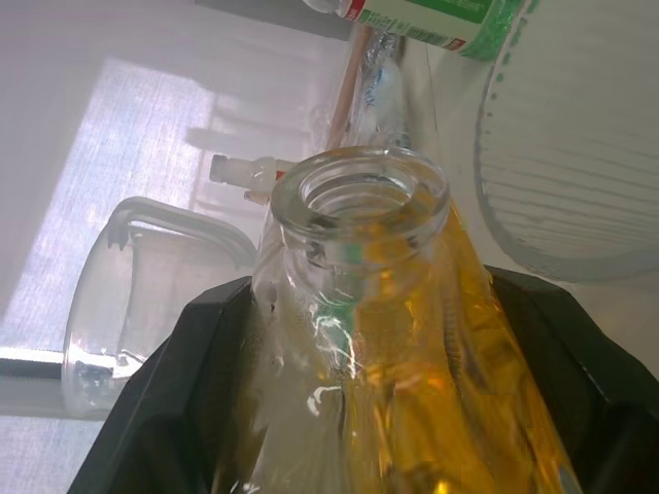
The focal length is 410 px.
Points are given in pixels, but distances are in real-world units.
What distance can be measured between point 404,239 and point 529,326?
1.09 inches

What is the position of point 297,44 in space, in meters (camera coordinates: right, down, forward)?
(-0.067, -0.421, 0.840)

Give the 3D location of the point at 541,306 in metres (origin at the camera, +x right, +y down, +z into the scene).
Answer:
(0.039, 0.011, 0.073)

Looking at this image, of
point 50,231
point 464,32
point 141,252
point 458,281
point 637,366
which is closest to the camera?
point 637,366

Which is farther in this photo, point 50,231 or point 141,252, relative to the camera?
point 50,231

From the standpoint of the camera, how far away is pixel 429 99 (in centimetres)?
35.1

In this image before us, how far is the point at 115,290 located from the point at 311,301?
29.2cm

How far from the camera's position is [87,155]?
65.9 centimetres

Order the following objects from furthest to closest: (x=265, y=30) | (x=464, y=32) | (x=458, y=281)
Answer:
(x=265, y=30) → (x=464, y=32) → (x=458, y=281)

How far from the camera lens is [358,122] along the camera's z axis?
0.390m

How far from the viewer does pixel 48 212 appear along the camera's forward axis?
0.609 m

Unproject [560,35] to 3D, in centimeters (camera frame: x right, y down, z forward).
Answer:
(5.1, -4.7, 8.8)

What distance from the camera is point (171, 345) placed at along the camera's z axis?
6.8 cm

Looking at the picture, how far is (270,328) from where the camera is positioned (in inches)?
3.11

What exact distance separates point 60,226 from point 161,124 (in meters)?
0.244

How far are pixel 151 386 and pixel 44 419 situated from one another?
21.11 inches

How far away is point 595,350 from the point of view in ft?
0.211

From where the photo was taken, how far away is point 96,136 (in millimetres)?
667

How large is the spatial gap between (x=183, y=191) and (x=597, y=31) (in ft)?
2.271

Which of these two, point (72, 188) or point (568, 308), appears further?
point (72, 188)

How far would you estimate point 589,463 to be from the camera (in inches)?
2.46

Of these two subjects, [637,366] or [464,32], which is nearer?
[637,366]

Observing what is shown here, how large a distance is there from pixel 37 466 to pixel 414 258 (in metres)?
0.563
